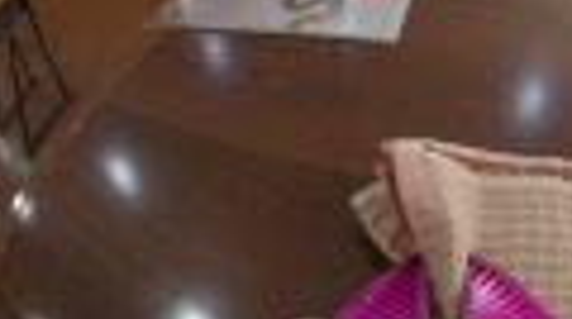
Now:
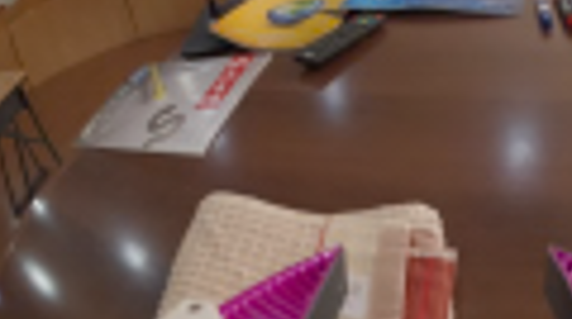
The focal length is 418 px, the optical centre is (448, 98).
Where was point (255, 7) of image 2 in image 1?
out of view
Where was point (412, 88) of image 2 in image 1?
out of view
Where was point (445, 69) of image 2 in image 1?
out of view
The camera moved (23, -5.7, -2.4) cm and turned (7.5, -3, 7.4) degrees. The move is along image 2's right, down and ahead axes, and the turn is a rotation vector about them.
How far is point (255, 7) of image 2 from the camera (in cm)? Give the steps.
Match in image 1: out of view, so can't triangulate
Depth: about 66.1 cm
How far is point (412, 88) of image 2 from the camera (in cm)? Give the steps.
Match in image 1: out of view, so can't triangulate
Depth: about 45.7 cm
